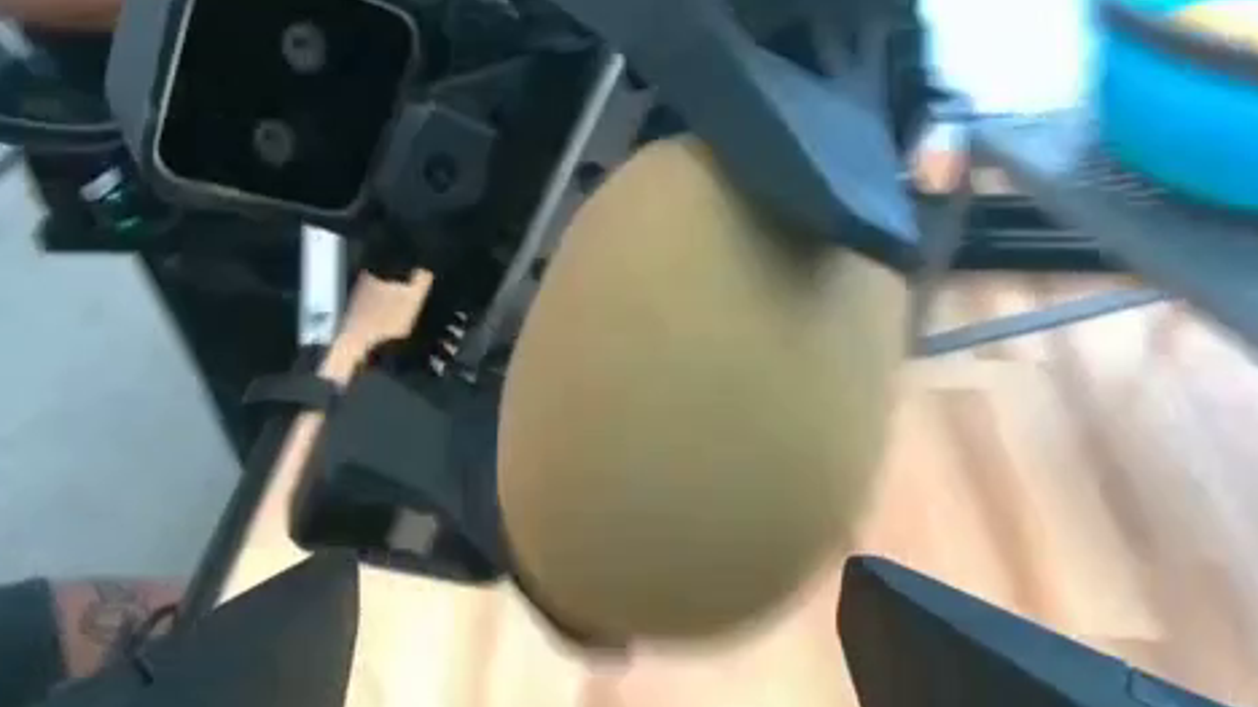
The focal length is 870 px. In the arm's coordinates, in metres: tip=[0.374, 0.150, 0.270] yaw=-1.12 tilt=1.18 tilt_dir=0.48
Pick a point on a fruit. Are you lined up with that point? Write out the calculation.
Fruit: pixel (702, 388)
Going straight down, the gripper lands at: (617, 617)
Offset right in the picture: about 0.011 m
Offset up in the picture: about 0.014 m
Picture right, in the arm's axes = (cos(yaw), sin(yaw)) = (cos(-1.12), sin(-1.12)) = (0.436, -0.900)
Picture up, in the arm's axes = (-sin(yaw), cos(yaw)) = (0.900, 0.436)
Move = offset right * picture right + offset up * picture up = 0.011 * (0.436, -0.900) + 0.014 * (0.900, 0.436) = (0.017, -0.004) m
Goal = tip + move = (0.374, 0.150) + (0.017, -0.004) = (0.391, 0.146) m
Distance to move = sqrt(0.017^2 + (-0.004)^2) = 0.017 m
Lined up (within 0.02 m)? 0.017 < 0.02, so yes
